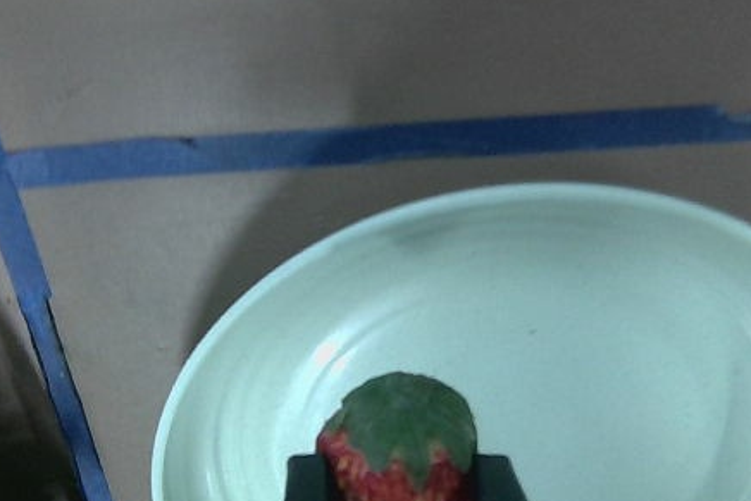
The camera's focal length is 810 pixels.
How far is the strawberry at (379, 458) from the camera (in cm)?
14.7
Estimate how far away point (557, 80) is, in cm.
18.2
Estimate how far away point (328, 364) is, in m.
0.214
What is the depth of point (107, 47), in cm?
18.1
